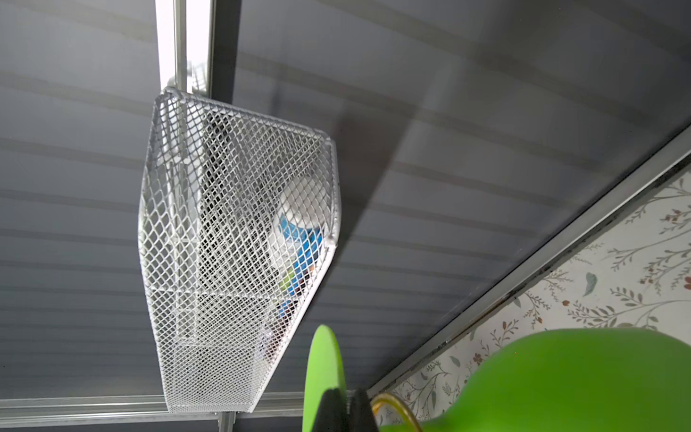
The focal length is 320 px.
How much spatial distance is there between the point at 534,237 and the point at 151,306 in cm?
46.3

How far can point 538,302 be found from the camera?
1.420ft

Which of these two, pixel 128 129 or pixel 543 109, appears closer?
pixel 128 129

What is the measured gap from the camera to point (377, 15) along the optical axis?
22.4 cm

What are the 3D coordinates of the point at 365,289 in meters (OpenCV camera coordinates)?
(0.031, 0.108, 0.498)

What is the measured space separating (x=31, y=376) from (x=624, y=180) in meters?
1.006

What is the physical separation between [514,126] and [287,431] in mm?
871

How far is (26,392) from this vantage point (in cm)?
65.2

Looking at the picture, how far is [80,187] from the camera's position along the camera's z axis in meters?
0.296

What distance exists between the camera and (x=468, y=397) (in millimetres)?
130

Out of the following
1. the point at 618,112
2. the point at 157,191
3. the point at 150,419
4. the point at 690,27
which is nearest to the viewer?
the point at 157,191

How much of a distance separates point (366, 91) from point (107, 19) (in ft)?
0.590

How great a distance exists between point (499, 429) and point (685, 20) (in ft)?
1.083

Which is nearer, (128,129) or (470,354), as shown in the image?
(128,129)

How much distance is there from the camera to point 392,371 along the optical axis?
80.3 centimetres

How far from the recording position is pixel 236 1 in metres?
0.208

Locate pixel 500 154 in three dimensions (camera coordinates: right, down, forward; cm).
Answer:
(15.9, -5.9, 32.8)

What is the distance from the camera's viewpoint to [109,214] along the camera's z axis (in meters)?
0.324

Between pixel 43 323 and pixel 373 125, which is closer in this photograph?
pixel 373 125

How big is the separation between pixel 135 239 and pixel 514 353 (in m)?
0.379

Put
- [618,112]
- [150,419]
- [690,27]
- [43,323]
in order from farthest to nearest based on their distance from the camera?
[150,419], [43,323], [618,112], [690,27]

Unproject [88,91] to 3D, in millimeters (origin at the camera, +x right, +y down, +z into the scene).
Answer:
(-188, -85, 236)

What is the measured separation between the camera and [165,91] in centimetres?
21.0
